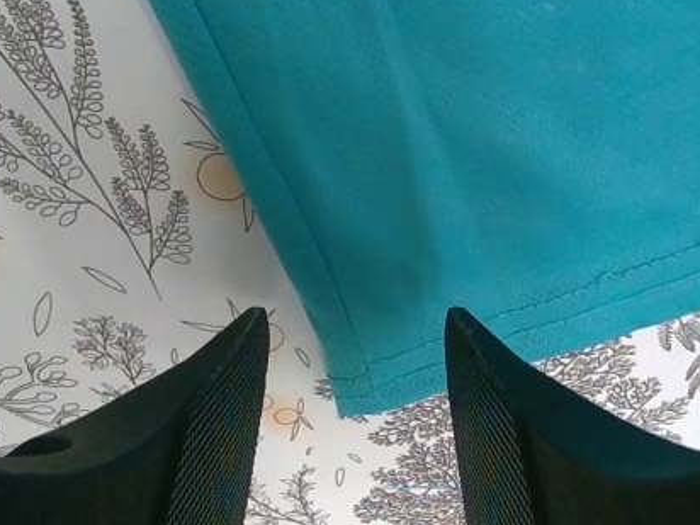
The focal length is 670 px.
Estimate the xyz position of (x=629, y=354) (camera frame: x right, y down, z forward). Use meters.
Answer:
(0.078, 0.026, 0.186)

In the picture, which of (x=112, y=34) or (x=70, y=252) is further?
(x=70, y=252)

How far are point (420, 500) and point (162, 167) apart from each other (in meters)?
0.141

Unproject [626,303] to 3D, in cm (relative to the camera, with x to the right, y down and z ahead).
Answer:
(7.0, 1.0, 16.8)

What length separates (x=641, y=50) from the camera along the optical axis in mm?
132

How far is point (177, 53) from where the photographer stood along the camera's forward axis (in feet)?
0.404

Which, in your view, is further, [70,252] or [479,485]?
[70,252]

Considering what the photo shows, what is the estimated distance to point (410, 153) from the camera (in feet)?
0.462

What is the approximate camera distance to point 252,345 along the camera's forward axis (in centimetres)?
12.6

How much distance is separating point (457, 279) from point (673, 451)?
3.58 inches

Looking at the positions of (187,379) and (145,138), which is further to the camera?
(145,138)

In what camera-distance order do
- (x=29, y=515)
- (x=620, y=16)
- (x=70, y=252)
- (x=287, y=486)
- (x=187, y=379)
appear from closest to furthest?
(x=29, y=515) → (x=187, y=379) → (x=620, y=16) → (x=70, y=252) → (x=287, y=486)

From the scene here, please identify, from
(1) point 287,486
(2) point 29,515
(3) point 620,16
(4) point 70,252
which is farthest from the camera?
(1) point 287,486

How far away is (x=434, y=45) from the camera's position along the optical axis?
0.418 ft

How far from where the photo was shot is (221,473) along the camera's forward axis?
3.92 inches

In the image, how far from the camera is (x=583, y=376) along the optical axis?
19.0 centimetres

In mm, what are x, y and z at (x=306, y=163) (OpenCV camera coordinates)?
(-9, -21, 140)

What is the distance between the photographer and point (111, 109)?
5.07 inches

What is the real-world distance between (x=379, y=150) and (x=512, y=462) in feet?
0.251

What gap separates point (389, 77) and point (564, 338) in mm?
86

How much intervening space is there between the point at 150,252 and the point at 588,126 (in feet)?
0.328

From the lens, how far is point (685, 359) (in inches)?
7.48

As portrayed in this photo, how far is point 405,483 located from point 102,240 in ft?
0.401
